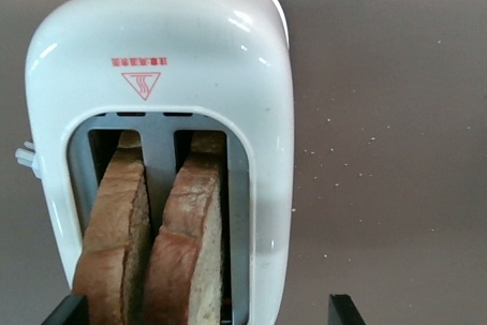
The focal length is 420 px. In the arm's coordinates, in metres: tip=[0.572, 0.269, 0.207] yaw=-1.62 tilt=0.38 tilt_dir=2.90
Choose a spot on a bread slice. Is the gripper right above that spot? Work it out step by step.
Bread slice: pixel (181, 311)
Where the gripper would land: (219, 246)
Gap right in the picture: about -0.009 m
Gap up in the picture: about 0.007 m (measured in the arm's xy plane; from this camera angle, the point appears below the landing spot)
Picture right, in the arm's axes = (cos(yaw), sin(yaw)) = (cos(-1.62), sin(-1.62)) = (-0.049, -0.999)
Picture up, in the arm's axes = (-sin(yaw), cos(yaw)) = (0.999, -0.049)
Move = gap right * picture right + gap up * picture up = -0.009 * (-0.049, -0.999) + 0.007 * (0.999, -0.049) = (0.007, 0.009) m
Goal = tip + move = (0.572, 0.269) + (0.007, 0.009) = (0.579, 0.278) m
Distance to move = sqrt(0.007^2 + 0.009^2) = 0.011 m
Lined up (within 0.02 m)? 0.011 < 0.02, so yes
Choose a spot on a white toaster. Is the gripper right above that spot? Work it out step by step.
White toaster: pixel (174, 59)
Where the gripper would land: (219, 246)
Gap right in the picture: about -0.018 m
Gap up in the picture: about 0.083 m
Picture right, in the arm's axes = (cos(yaw), sin(yaw)) = (cos(-1.62), sin(-1.62)) = (-0.049, -0.999)
Picture up, in the arm's axes = (-sin(yaw), cos(yaw)) = (0.999, -0.049)
Move = gap right * picture right + gap up * picture up = -0.018 * (-0.049, -0.999) + 0.083 * (0.999, -0.049) = (0.084, 0.014) m
Goal = tip + move = (0.572, 0.269) + (0.084, 0.014) = (0.656, 0.283) m
Distance to move = sqrt(0.084^2 + 0.014^2) = 0.085 m
Lined up (within 0.02 m)? 0.085 >= 0.02, so no
